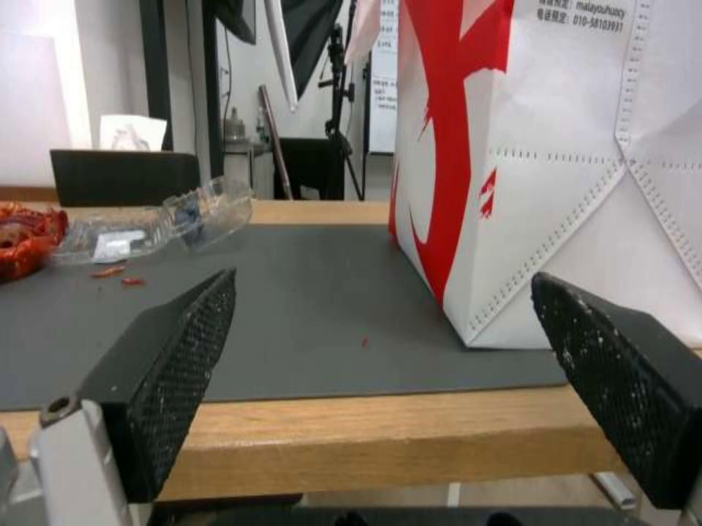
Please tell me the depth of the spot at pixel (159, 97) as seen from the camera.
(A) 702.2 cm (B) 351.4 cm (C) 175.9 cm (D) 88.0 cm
D
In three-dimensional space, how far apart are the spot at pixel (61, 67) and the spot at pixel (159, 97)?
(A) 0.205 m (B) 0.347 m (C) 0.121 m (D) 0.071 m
A
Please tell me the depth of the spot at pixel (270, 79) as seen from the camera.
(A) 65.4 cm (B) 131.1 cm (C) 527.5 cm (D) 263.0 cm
D
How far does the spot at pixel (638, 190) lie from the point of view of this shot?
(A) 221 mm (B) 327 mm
A
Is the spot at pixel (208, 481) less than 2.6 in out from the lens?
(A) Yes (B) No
B
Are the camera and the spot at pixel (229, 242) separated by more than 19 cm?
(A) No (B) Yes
B
